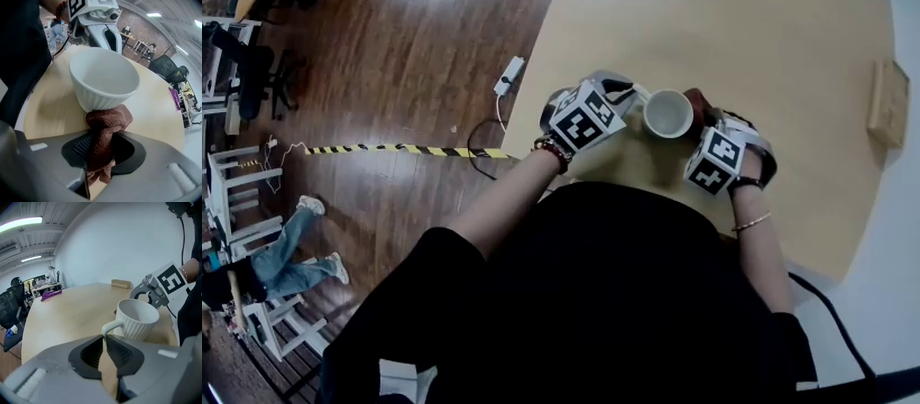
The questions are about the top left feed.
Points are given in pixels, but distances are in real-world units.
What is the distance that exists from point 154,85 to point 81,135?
410 millimetres

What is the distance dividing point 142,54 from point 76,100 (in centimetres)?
512.7

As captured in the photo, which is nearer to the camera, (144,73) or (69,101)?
(69,101)

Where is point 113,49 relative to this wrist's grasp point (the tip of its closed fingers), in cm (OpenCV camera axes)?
(3.2, -18.9, 1.9)

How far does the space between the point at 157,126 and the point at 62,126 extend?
0.315m

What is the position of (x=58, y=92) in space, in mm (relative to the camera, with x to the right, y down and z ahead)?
(-110, -22, 136)

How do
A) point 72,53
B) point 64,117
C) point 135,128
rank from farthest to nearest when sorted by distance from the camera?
point 72,53 > point 135,128 > point 64,117

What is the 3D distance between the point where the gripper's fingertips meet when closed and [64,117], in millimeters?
83

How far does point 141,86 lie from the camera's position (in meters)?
0.224

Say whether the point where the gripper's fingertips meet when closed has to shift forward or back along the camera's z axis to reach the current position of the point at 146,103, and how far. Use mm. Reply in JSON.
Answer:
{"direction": "forward", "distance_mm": 87}

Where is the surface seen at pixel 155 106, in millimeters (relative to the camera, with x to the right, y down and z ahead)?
(238, 27, 202)

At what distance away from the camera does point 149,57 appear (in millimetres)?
2716

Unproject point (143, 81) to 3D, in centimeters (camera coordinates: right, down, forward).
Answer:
(20.8, -9.6, 24.3)

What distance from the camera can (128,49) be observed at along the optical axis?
100.09 inches

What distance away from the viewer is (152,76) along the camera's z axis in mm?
299

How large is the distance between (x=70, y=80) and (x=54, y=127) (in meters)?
0.125

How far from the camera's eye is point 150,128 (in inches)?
6.29

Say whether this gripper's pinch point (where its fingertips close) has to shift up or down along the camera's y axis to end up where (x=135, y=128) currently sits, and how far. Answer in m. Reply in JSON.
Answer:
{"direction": "down", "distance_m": 0.032}

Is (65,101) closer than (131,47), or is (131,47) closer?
(65,101)

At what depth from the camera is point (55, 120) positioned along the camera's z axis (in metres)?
0.111

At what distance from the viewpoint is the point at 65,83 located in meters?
0.149

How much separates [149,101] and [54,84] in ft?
1.123

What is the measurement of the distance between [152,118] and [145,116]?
0.126ft

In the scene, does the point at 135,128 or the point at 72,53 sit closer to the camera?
the point at 135,128

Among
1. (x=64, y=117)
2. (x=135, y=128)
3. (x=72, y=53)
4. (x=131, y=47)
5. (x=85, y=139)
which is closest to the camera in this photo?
(x=85, y=139)

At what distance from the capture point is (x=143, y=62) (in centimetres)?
231.3

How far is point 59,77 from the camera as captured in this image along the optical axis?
5.96 inches
